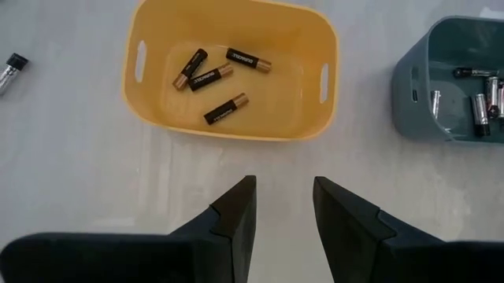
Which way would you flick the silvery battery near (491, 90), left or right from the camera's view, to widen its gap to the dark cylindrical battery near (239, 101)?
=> right
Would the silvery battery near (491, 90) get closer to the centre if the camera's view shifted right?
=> yes
